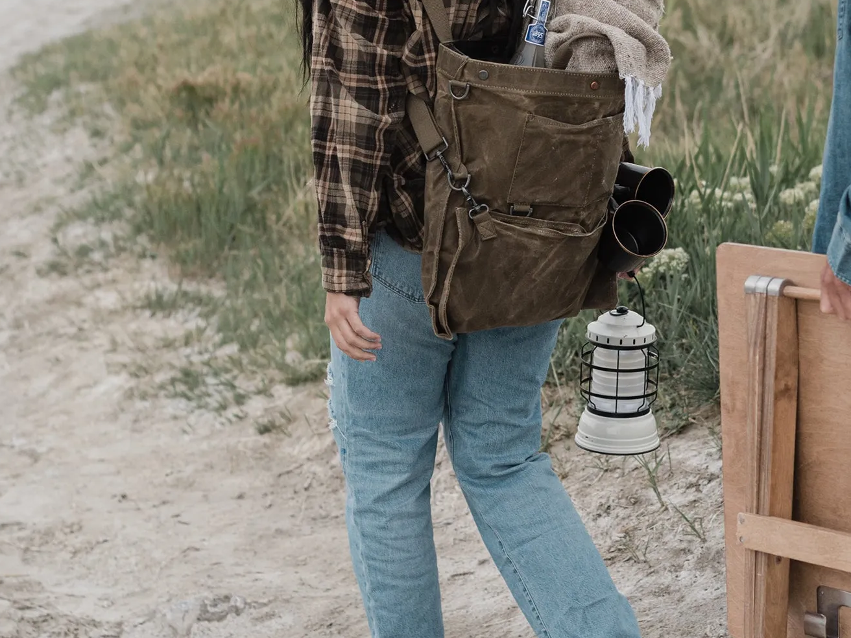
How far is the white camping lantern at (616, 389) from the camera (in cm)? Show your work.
Edge pixels: (617, 306), (616, 455)
Real span ~ 34.8 cm
Span in pixels = sqrt((617 - 616)**2 + (455 - 306)**2) = 149 px
Focal length ~ 3240 px
Distance from the camera = focal length * real span / span in pixels = 3240 * 34.8 / 149 = 756.7 cm
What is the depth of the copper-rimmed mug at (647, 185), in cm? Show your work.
Edge pixels: (615, 179), (674, 195)
Real span ~ 11.8 cm
Span in pixels = sqrt((674 - 615)**2 + (195 - 179)**2) = 61 px
Distance from the camera = focal length * real span / span in pixels = 3240 * 11.8 / 61 = 626.8 cm
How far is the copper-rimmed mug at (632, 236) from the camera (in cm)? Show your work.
Edge pixels: (631, 199), (631, 271)
Real span ~ 13.7 cm
Span in pixels = 271 - 199 = 72 px
Distance from the camera = focal length * real span / span in pixels = 3240 * 13.7 / 72 = 616.5 cm
